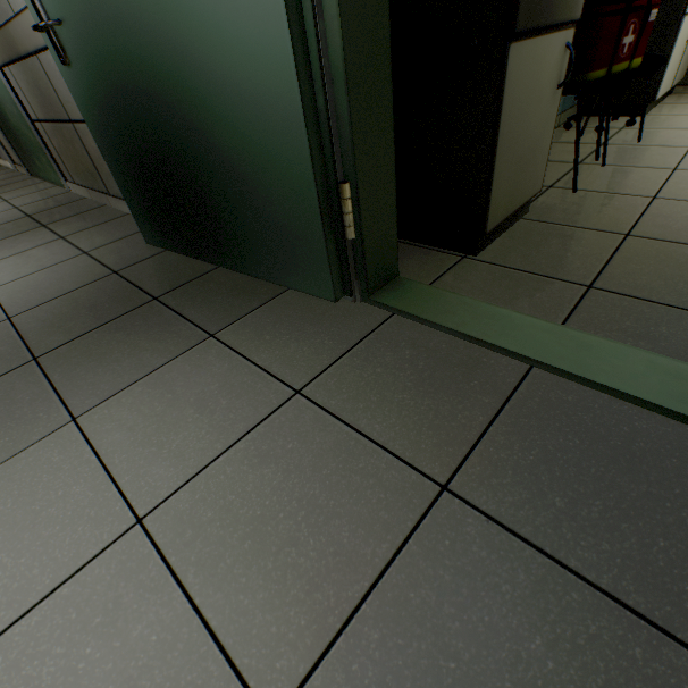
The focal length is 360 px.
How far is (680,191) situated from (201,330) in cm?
243

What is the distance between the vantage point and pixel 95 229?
103 inches

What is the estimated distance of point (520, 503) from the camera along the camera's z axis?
76cm

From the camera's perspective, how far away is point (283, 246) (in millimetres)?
1401

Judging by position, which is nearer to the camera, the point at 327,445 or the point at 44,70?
the point at 327,445

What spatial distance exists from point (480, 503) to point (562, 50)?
5.61ft

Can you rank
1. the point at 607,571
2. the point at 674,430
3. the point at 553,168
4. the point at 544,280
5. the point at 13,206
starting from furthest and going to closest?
the point at 13,206
the point at 553,168
the point at 544,280
the point at 674,430
the point at 607,571

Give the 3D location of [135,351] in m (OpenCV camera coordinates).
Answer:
(-0.79, 0.03, 1.38)

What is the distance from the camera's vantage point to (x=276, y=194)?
49.6 inches

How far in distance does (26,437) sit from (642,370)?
1.77 metres

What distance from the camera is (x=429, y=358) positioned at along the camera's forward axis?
114 centimetres

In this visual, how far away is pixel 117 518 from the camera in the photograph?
0.86m

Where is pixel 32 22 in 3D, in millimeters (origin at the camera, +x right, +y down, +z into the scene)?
(-1719, -1776, 2052)

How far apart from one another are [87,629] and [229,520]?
300 millimetres

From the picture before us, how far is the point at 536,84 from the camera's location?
1361mm

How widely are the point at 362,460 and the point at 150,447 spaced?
0.60 metres

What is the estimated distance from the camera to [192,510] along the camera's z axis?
0.85 meters

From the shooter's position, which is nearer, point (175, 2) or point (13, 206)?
point (175, 2)

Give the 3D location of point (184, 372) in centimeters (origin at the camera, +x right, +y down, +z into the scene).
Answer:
(-54, 10, 124)

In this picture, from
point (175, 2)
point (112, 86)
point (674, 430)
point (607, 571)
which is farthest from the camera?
point (112, 86)

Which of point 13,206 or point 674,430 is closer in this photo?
point 674,430

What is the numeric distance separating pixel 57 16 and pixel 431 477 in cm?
214

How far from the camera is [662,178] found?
2.01 metres
